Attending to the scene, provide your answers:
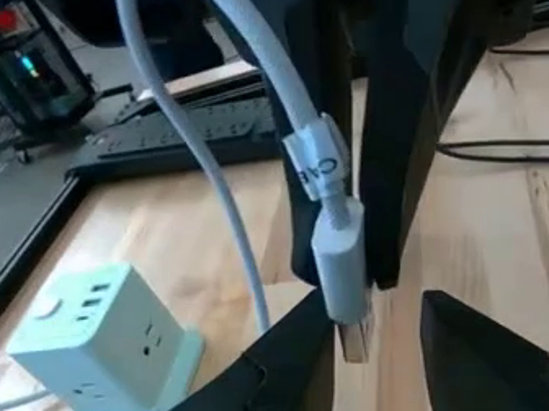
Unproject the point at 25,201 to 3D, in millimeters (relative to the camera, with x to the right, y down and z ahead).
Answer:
(-1441, -20, 3272)

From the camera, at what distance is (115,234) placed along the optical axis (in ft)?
1.886

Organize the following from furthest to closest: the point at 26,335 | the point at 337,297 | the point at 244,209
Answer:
the point at 244,209, the point at 26,335, the point at 337,297

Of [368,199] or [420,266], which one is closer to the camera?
[368,199]

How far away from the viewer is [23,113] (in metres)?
3.626

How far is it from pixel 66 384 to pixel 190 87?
0.565m

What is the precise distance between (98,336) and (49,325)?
0.037 meters

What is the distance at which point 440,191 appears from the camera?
42.1 cm

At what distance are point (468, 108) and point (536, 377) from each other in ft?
1.569

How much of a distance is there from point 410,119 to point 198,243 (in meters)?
0.416

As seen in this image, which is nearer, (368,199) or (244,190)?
(368,199)

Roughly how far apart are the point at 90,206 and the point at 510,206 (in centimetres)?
47.7

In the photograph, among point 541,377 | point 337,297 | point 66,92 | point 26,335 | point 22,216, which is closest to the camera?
point 541,377

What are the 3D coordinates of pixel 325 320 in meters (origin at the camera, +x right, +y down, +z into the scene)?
(0.009, 0.020, 0.092)

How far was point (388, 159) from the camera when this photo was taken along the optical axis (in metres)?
0.100

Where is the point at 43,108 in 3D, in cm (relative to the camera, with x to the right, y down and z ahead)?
(-148.6, -63.0, 364.1)

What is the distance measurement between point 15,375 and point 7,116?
3706 millimetres

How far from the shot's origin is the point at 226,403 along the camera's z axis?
61mm

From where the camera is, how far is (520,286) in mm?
318

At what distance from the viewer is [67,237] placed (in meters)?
0.613

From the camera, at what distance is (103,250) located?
0.559 meters

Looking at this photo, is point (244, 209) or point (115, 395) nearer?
point (115, 395)

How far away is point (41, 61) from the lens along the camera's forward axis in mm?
3552
